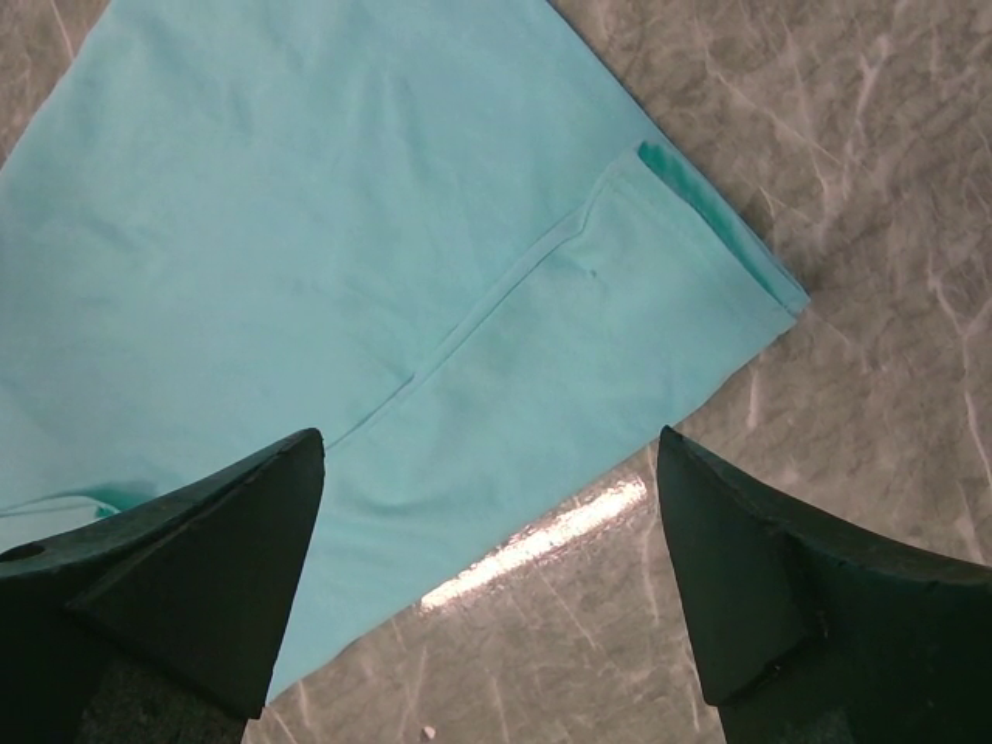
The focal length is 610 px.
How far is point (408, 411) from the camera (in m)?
0.304
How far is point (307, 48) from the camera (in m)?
0.289
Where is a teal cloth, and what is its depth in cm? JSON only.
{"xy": [394, 225], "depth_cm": 29.0}
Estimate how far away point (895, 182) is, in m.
0.225
